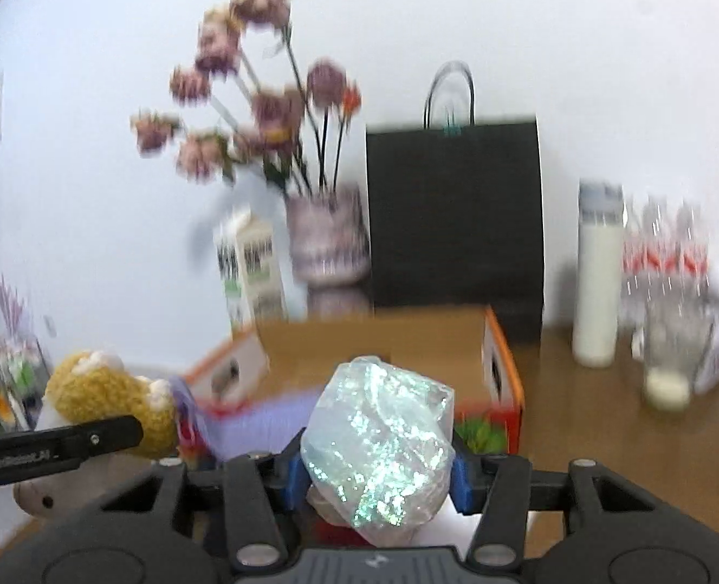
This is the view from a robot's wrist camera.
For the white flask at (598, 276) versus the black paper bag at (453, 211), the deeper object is the black paper bag.
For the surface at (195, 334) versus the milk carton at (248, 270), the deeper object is the surface at (195, 334).
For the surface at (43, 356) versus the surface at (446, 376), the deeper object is the surface at (43, 356).
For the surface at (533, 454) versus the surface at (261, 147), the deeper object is the surface at (261, 147).
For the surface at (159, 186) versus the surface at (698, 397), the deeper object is the surface at (159, 186).
